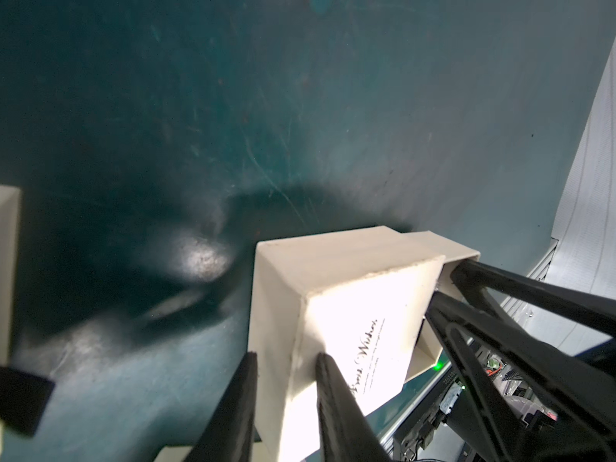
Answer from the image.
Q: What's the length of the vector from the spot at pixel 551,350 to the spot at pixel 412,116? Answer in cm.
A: I get 11.9 cm.
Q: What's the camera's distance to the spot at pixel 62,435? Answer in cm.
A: That's 7.9 cm.
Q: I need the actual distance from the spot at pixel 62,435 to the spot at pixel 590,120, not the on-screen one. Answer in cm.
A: Roughly 48.9 cm in a straight line.
